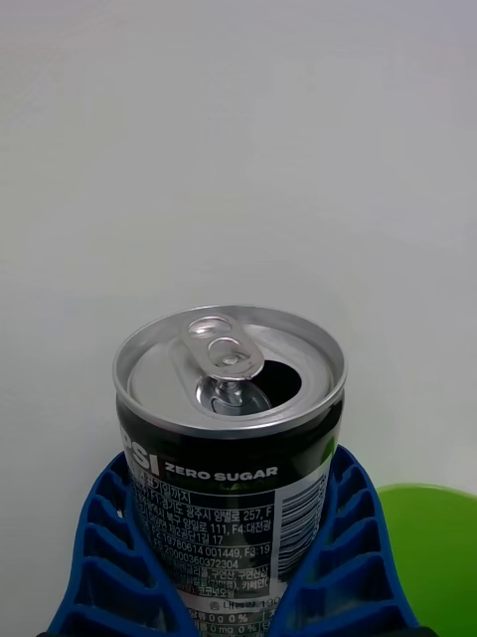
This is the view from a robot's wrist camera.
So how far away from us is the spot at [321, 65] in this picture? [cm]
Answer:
Around 22.1 cm
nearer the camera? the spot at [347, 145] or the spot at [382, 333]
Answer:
The spot at [347, 145]
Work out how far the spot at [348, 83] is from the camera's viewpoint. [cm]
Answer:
Around 23.1 cm
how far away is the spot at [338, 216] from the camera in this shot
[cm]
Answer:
Around 24.8 cm
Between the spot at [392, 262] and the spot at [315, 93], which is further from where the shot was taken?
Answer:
The spot at [392, 262]
